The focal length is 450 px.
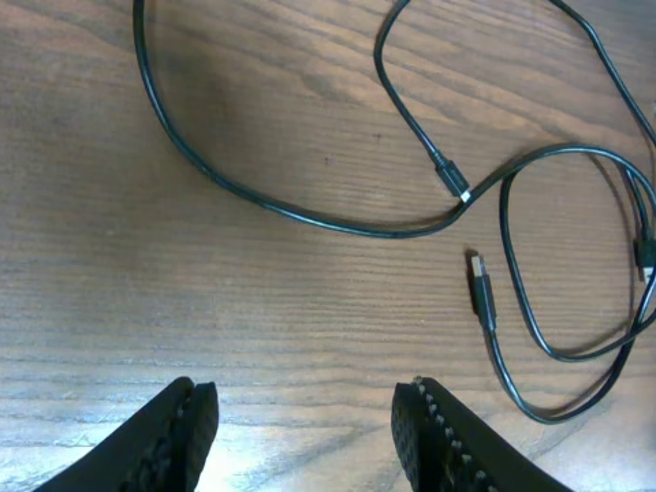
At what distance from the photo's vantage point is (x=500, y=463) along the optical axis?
0.209ft

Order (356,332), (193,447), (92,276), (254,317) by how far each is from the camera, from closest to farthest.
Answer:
(193,447)
(92,276)
(254,317)
(356,332)

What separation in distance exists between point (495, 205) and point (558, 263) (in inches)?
2.54

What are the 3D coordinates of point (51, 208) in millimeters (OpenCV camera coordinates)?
(-122, -17, 189)

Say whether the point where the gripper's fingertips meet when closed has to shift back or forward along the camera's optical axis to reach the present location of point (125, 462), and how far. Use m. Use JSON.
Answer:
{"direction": "back", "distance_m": 0.033}

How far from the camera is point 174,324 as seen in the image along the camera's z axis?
205 millimetres

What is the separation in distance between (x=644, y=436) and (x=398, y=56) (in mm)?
318

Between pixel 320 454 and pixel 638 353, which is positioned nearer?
pixel 320 454

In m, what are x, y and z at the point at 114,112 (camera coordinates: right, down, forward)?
(-0.101, -0.063, 0.204)

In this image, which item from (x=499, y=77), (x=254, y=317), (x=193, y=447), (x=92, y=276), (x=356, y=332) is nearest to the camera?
(x=193, y=447)

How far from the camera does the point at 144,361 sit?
0.198m

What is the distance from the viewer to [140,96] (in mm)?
209

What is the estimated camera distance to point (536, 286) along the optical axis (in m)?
0.301

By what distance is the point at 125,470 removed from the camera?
62mm

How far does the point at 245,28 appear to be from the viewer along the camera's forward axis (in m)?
0.236

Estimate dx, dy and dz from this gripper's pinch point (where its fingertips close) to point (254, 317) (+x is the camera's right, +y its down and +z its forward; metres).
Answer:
(-0.031, 0.002, 0.126)

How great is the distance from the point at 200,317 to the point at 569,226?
260mm

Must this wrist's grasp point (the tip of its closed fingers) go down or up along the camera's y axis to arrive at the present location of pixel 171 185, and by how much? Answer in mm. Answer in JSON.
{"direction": "up", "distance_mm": 63}

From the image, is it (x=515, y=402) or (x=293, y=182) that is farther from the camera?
(x=515, y=402)

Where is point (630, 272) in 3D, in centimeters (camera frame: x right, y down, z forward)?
(22.6, 2.0, 34.1)

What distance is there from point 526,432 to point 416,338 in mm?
102

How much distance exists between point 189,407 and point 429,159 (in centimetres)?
22.3

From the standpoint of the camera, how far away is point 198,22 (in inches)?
8.86

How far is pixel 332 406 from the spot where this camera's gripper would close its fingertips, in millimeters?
147

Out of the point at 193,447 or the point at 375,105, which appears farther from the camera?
the point at 375,105

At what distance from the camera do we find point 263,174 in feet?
0.757

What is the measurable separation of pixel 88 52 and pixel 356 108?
0.141 m
